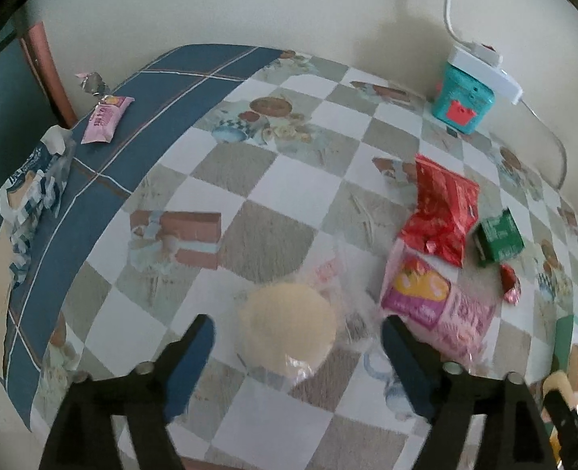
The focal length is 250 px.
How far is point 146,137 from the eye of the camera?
0.825ft

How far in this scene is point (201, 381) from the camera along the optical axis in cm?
14.2

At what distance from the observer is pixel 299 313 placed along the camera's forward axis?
0.14 m

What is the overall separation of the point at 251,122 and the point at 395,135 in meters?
0.17

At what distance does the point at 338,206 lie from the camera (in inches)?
8.31

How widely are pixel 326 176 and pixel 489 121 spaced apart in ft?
1.16

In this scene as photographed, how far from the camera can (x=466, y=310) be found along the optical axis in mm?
135

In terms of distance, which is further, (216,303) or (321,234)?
(321,234)

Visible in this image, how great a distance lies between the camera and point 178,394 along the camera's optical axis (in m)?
0.06

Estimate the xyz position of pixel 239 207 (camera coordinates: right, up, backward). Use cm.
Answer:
(-4.2, 2.4, -20.7)

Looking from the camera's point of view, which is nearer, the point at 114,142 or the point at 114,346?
the point at 114,346

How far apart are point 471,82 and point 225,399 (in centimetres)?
44.3

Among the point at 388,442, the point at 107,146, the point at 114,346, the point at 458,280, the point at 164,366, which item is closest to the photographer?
the point at 164,366

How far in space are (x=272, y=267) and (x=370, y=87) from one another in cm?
31.6

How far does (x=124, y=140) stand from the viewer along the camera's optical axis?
9.88 inches

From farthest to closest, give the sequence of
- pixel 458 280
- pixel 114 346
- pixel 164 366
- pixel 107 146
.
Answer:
pixel 107 146
pixel 458 280
pixel 114 346
pixel 164 366

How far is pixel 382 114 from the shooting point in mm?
284

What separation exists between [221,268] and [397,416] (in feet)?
0.58

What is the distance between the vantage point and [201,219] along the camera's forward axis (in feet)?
0.66

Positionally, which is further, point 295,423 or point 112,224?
point 112,224

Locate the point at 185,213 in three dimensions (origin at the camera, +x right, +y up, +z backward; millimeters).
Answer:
(-90, 19, -202)

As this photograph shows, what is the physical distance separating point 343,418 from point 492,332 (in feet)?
0.52

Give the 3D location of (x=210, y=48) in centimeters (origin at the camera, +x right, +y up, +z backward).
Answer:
(-16.4, 39.0, -38.8)
